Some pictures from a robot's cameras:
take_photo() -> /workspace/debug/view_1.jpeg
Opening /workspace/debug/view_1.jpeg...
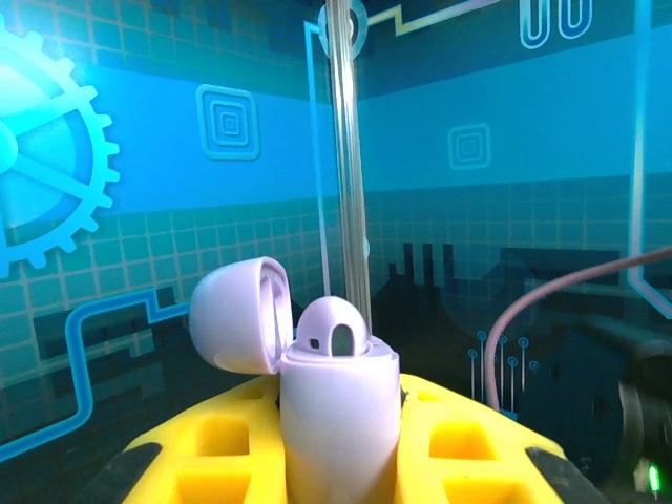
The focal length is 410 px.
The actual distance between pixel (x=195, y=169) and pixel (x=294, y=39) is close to 13.3 inches.
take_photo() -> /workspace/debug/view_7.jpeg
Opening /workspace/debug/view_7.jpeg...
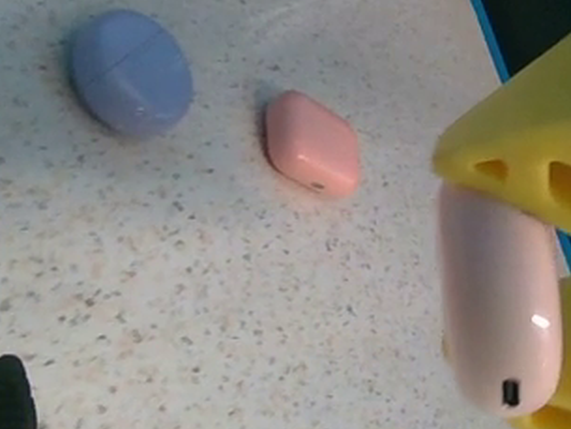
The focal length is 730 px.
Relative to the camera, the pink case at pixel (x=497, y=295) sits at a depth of 4.8 inches.
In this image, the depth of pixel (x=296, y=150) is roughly 13.3 inches.
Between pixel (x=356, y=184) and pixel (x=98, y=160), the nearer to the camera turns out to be pixel (x=98, y=160).
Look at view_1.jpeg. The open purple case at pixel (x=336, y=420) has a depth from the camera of 2.3 inches.
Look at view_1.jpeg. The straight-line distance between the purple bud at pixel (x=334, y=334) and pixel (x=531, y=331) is 28.5 inches.
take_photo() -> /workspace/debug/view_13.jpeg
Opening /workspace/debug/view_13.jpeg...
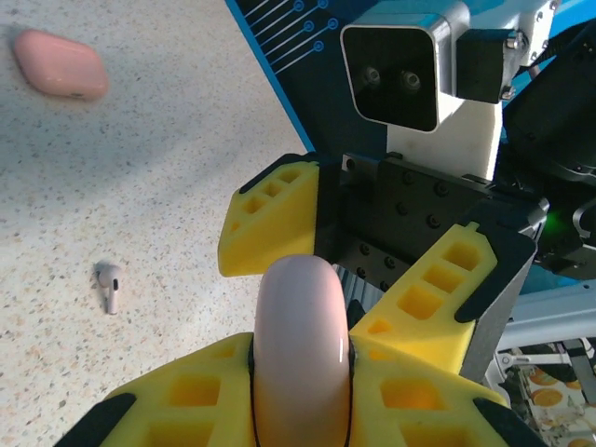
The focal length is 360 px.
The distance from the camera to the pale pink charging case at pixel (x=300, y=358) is 2.7 inches.
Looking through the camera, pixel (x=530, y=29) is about 4.9 inches away.
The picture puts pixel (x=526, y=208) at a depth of 5.0 inches.
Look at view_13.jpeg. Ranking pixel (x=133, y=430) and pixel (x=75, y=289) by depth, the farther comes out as pixel (x=75, y=289).
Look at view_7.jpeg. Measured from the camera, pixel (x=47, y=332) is 9.0 inches away.
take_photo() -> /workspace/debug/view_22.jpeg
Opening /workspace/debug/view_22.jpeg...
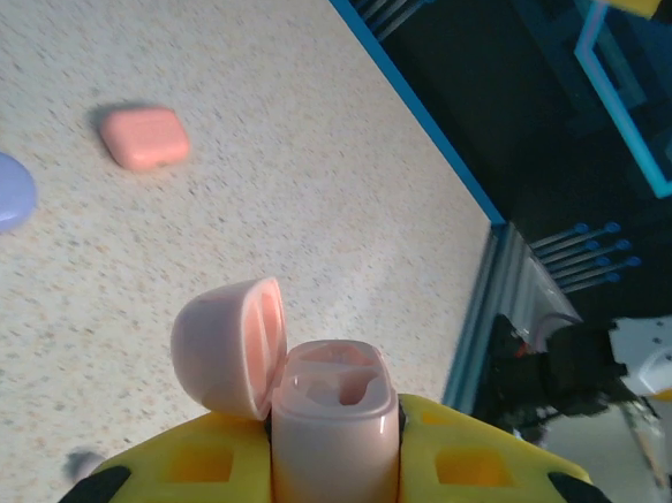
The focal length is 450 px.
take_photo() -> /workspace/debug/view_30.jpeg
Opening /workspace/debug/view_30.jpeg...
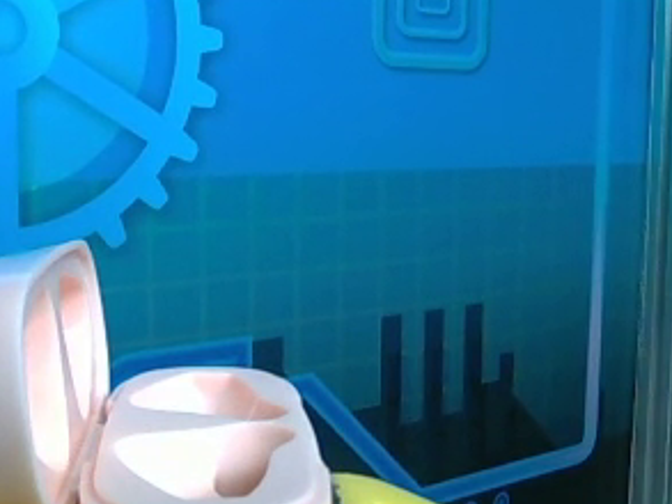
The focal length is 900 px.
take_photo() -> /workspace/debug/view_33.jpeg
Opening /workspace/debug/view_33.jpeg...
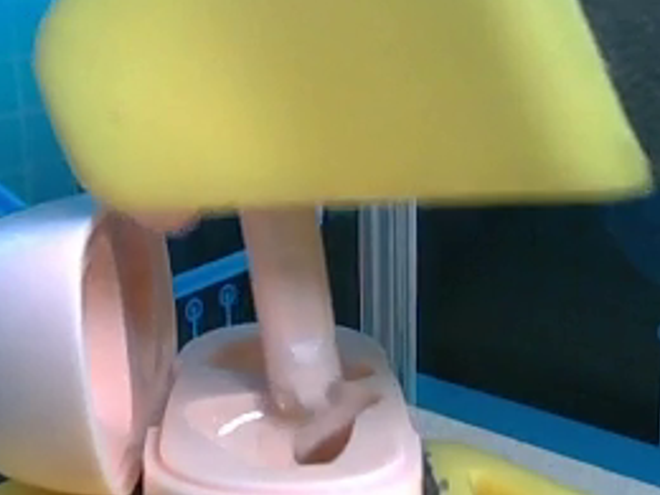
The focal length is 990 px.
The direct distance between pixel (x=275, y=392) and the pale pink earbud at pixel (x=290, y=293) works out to 0.3 inches.
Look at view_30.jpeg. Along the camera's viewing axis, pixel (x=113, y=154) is 20.6 inches out.
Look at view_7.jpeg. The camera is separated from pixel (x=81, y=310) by 9.5 inches.
